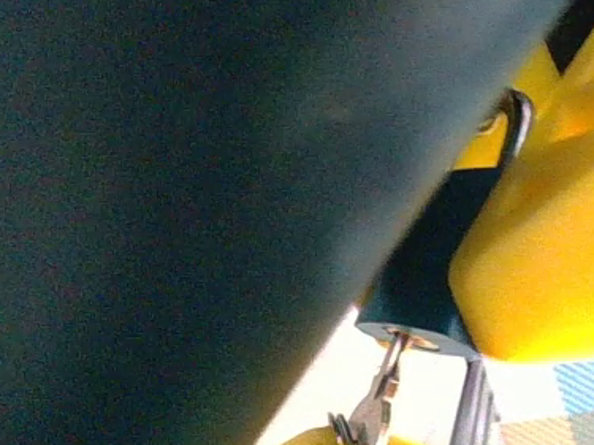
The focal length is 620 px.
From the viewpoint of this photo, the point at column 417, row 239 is 85 millimetres away.
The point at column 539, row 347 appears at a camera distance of 75 millimetres.
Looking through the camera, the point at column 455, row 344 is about 79 millimetres away.
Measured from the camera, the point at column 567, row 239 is 70 millimetres away.
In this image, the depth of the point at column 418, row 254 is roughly 83 millimetres.
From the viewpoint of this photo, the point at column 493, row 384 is 699 millimetres away.
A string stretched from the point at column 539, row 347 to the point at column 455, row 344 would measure 11 millimetres.
